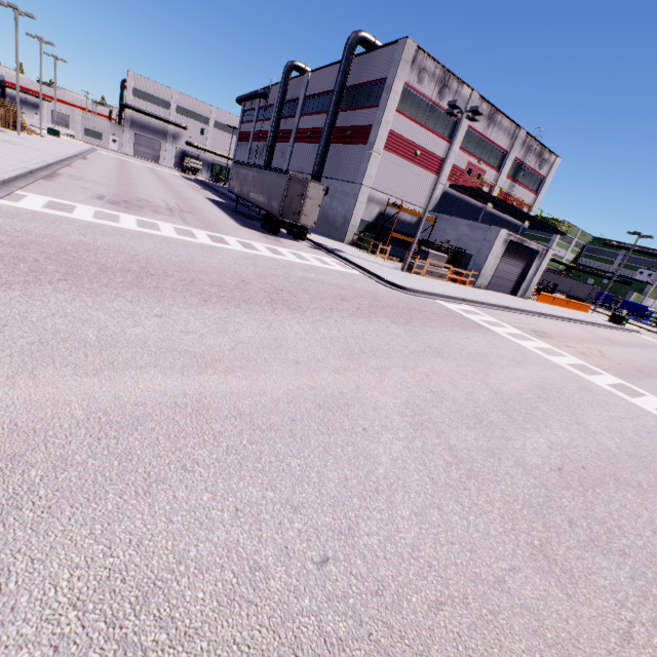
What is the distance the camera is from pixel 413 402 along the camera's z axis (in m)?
6.17

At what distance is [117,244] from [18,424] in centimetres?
794

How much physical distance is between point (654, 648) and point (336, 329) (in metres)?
6.94

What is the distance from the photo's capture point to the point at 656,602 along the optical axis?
11.9 feet

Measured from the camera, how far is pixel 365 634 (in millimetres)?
2514

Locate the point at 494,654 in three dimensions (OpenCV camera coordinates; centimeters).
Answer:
(134, 263, 265)

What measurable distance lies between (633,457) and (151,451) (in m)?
9.02

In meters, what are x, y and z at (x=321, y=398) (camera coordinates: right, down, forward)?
(-0.11, 1.15, 5.36)

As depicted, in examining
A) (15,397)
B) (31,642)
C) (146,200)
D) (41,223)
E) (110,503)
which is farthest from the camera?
(146,200)

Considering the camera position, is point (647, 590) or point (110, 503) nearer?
point (110, 503)

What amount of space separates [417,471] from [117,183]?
26.9 meters

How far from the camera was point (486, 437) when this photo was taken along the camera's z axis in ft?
19.0

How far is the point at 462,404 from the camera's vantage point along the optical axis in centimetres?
671

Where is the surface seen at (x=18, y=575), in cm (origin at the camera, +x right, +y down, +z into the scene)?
(-210, 168, 223)

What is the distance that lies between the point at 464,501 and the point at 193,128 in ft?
295

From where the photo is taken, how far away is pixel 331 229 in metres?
30.4

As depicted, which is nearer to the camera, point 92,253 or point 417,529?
point 417,529

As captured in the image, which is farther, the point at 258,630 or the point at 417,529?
the point at 417,529

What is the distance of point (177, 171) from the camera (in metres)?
66.5

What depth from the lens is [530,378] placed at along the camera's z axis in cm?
975

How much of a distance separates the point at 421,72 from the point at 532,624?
31769mm

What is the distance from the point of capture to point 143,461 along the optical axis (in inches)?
131

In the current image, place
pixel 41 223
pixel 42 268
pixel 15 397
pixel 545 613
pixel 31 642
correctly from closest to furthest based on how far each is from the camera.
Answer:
pixel 31 642
pixel 545 613
pixel 15 397
pixel 42 268
pixel 41 223
